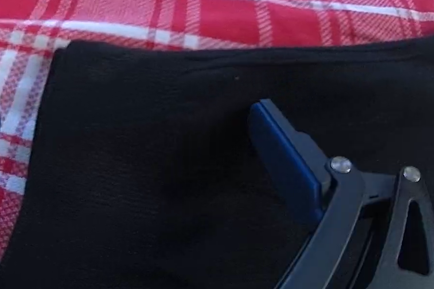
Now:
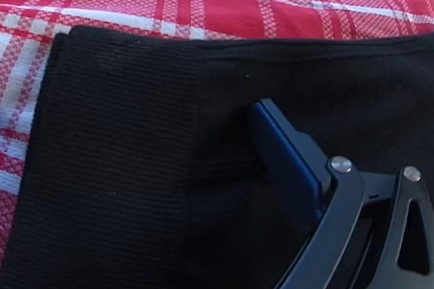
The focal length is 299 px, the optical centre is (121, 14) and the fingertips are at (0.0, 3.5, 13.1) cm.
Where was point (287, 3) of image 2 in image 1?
[285, 5]
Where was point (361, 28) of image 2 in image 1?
[361, 29]
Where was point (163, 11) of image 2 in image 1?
[158, 19]
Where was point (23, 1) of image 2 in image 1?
[28, 16]
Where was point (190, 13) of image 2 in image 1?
[186, 20]
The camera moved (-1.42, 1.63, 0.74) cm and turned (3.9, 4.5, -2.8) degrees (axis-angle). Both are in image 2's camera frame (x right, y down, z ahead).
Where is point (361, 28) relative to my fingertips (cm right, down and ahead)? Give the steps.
Same point in image 1: (361, 29)
Lens distortion: too large to triangulate
Depth by eye ~ 13.6 cm
Right of the camera ~ 14.4 cm
Down from the camera ~ 0.8 cm
Offset = (right, down, depth) - fingertips = (14.4, 0.8, 13.6) - (0.0, 3.5, 13.1) = (14.4, -2.7, 0.5) cm
Between the fingers? no
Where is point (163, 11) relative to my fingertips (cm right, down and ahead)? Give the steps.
Same point in image 1: (158, 19)
Lens distortion: small
Without the rotation = (158, 19) rotated by (-3.9, -4.5, 2.8) degrees = (134, 41)
Shift in y = 41 - 11 = 30 px
Pixels from centre = 41 - 14 = 27 px
Depth = (focal length * move down - pixels from centre * move ahead) / shift = (299 * 1.63 - 27 * 0.74) / 30 = (487.37 - 19.98) / 30 = 467.39 / 30 = 15.6 cm
Right of the camera = (x - centre x) * depth / focal length = (163 - 121) * 15.6 / 299 = 2.2 cm
Down from the camera = (y - centre y) * depth / focal length = (11 - 14) * 15.6 / 299 = -0.2 cm
Offset = (right, down, depth) - fingertips = (2.2, -0.2, 15.6) - (0.0, 3.5, 13.1) = (2.2, -3.7, 2.5) cm
Between the fingers? no
